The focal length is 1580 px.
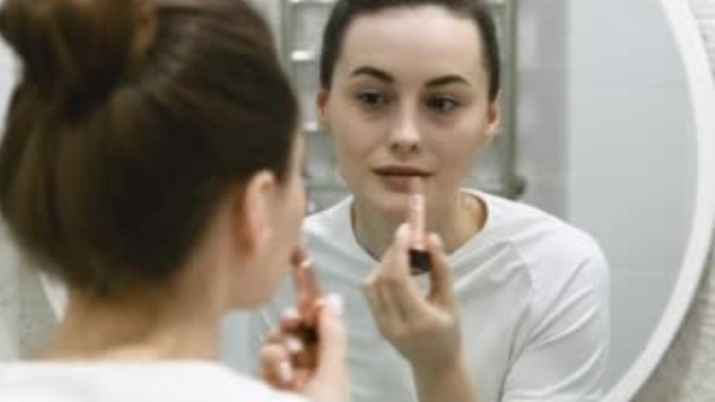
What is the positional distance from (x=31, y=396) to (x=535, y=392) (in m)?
0.66

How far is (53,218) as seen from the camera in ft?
2.69

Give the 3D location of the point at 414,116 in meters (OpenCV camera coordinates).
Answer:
(0.05, -0.07, 1.35)

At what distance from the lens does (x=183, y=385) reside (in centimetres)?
79

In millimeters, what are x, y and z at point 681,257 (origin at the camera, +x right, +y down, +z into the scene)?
(261, 46, 1300)

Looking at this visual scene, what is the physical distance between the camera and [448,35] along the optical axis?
52.8 inches

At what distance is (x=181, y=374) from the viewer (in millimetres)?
797

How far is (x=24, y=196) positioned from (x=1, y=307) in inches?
28.5

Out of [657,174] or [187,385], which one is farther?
[657,174]

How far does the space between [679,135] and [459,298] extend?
9.1 inches

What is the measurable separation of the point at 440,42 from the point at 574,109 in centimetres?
13

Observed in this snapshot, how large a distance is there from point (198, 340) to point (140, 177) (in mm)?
109

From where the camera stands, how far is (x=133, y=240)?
82cm

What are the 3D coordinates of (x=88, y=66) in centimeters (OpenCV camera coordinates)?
(-14, -7, 80)

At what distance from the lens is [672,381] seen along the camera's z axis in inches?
52.0

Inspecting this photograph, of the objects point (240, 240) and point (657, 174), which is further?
point (657, 174)

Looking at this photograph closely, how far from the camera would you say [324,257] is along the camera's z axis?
1.39 m

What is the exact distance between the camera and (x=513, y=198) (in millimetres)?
1340

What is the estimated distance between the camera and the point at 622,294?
1320mm

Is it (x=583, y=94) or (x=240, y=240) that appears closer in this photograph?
(x=240, y=240)

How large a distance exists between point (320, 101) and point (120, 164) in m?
0.59
